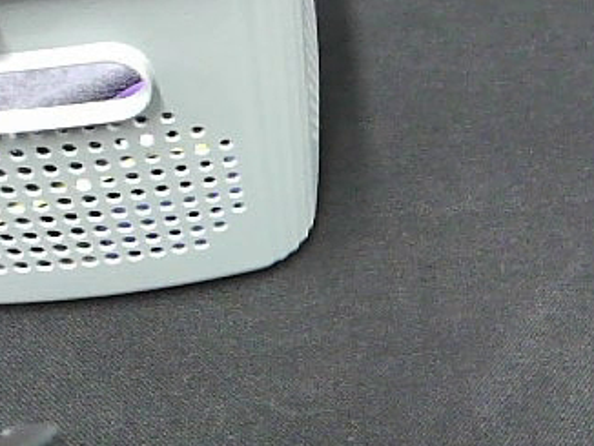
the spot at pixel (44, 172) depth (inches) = 15
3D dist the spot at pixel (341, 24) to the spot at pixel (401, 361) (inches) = 10
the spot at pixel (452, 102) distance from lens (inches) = 20
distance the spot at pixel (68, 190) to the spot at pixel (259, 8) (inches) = 5
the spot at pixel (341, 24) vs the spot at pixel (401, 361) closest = spot at pixel (401, 361)
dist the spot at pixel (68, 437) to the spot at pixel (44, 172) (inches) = 5
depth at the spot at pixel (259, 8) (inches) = 13
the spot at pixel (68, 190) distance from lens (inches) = 15
